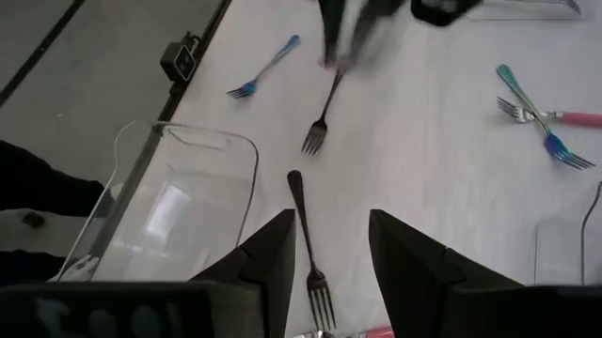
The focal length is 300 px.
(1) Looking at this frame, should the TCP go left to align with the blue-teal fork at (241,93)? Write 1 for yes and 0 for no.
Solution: 1
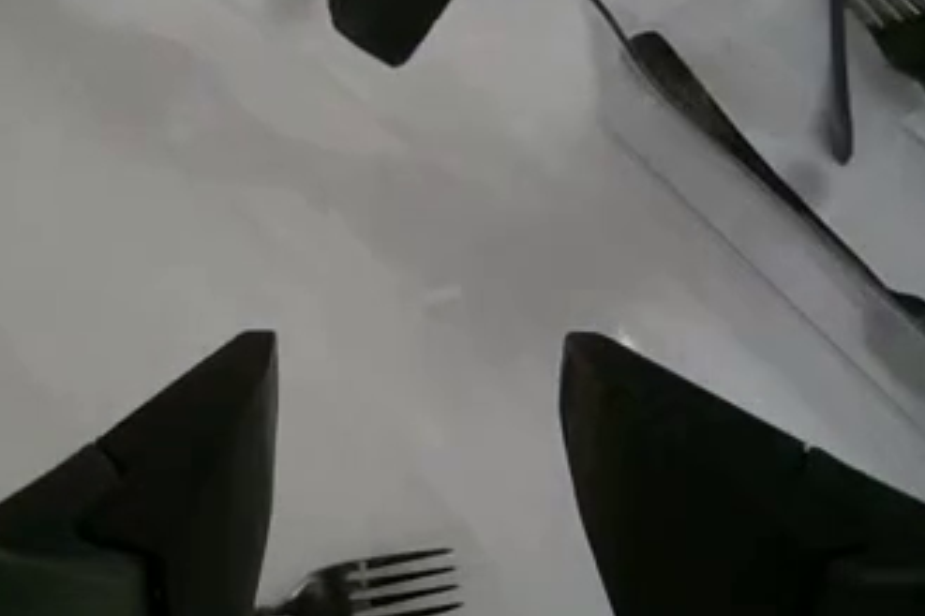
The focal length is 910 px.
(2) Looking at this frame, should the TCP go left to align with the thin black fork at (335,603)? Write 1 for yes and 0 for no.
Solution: 1
